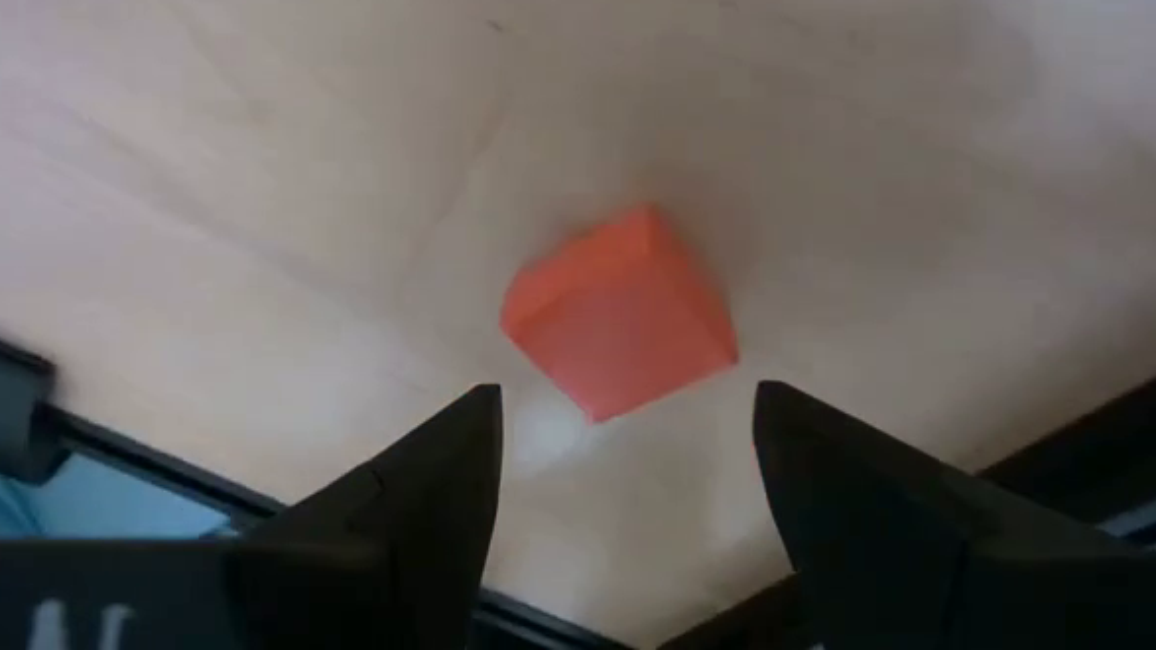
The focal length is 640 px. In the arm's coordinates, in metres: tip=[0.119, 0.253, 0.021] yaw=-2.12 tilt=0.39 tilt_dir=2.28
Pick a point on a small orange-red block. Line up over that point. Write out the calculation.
Small orange-red block: pixel (619, 312)
Where the gripper would land: (624, 382)
Offset right in the picture ≈ -0.002 m
Offset up in the picture ≈ 0.015 m
Picture right, in the arm's axes = (cos(yaw), sin(yaw)) = (cos(-2.12), sin(-2.12)) = (-0.522, -0.853)
Picture up, in the arm's axes = (-sin(yaw), cos(yaw)) = (0.853, -0.522)
Move = offset right × picture right + offset up × picture up = -0.002 × (-0.522, -0.853) + 0.015 × (0.853, -0.522) = (0.014, -0.006) m
New position = tip + move = (0.119, 0.253) + (0.014, -0.006) = (0.133, 0.247) m
Distance to move = √(0.014² + (-0.006)²) = 0.015 m
Lined up before moving (within 0.02 m)? 0.015 < 0.02, so yes
